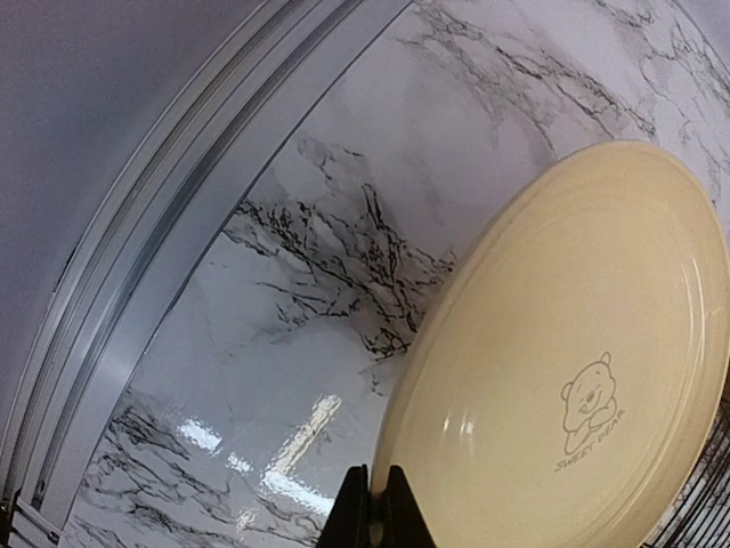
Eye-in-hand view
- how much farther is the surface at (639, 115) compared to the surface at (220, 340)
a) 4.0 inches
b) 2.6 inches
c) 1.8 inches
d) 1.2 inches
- d) 1.2 inches
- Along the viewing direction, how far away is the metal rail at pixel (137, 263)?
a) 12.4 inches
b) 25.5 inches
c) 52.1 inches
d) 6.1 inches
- d) 6.1 inches
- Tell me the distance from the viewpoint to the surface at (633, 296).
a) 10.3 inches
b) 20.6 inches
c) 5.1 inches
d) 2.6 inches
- c) 5.1 inches
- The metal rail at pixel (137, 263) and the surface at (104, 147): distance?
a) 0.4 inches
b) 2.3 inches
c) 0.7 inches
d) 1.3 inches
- b) 2.3 inches
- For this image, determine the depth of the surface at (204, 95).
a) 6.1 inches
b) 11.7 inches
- a) 6.1 inches
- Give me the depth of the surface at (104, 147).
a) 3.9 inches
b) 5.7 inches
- b) 5.7 inches
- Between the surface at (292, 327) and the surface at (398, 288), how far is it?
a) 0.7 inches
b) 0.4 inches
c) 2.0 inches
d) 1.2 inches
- c) 2.0 inches
